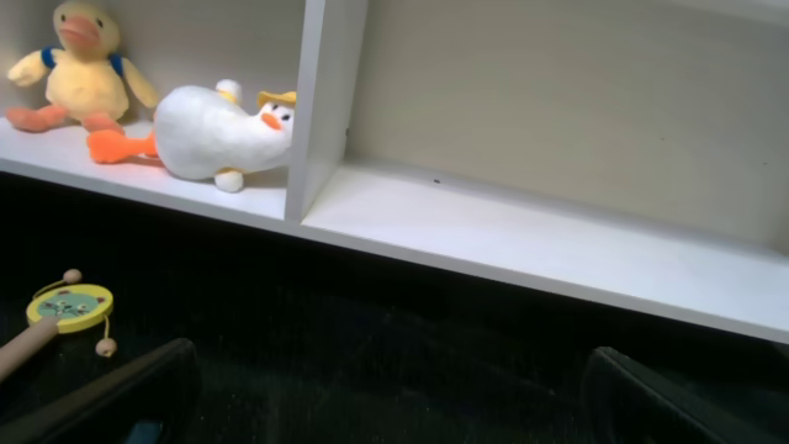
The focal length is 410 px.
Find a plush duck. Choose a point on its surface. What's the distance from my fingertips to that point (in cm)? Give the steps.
Where the fingertips would meet: pixel (393, 350), depth ≈ 9.9 cm
Plush duck: pixel (215, 142), depth ≈ 31.9 cm
Forward = object depth - fingertip depth = 31.9 - 9.9 = 22.0 cm
Right of the fingertips ≈ -14.1 cm
Down from the fingertips ≈ -9.7 cm
Straight-line distance = sqrt(forward^2 + right^2 + down^2) = sqrt(22.0^2 + (-14.1)^2 + (-9.7)^2) = 27.9 cm
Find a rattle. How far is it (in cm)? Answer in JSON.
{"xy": [72, 307], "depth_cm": 28.4}
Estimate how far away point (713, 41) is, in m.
0.40
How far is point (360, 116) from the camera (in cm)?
46.0
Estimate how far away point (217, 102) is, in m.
0.33
